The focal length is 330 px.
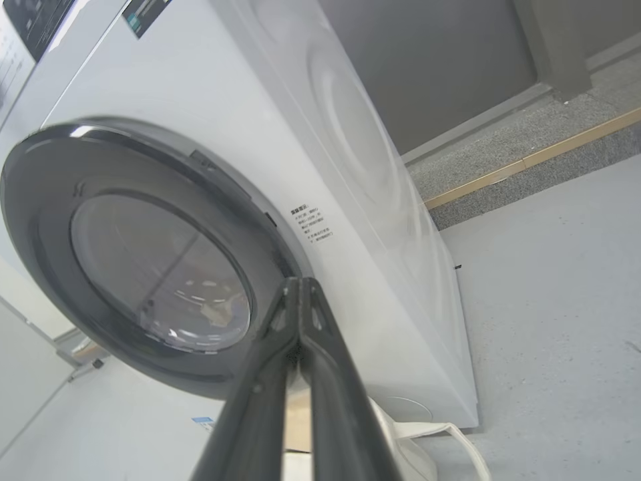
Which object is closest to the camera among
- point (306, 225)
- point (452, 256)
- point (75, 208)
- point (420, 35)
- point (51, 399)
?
point (306, 225)

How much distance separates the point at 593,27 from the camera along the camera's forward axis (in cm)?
99.4

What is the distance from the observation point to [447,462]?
543 mm

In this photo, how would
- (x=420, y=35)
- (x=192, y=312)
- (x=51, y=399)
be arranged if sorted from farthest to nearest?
(x=51, y=399) > (x=420, y=35) > (x=192, y=312)

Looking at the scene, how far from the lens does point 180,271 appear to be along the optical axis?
1.752 ft

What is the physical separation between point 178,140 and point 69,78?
0.480ft

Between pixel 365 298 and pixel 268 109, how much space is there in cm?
25.1

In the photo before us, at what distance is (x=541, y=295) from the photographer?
70.1cm

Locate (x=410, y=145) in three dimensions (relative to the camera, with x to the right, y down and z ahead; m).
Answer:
(0.334, -0.354, 1.257)

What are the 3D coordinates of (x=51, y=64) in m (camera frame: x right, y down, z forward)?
(-0.297, -0.194, 0.335)

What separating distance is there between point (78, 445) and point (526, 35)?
2.25 m

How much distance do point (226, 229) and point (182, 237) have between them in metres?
0.14

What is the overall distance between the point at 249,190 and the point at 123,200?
0.614 ft

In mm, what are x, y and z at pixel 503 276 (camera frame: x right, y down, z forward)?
(425, 85, 792)

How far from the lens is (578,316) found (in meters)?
0.63

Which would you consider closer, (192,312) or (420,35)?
(192,312)

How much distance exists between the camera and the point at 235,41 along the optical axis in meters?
0.29

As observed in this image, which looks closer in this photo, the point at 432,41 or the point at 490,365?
the point at 490,365

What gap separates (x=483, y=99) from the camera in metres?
1.15

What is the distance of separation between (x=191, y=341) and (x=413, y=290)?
0.41 m

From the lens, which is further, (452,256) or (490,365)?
(452,256)

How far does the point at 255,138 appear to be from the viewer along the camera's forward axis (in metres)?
0.33

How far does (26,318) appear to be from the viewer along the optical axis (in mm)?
1852
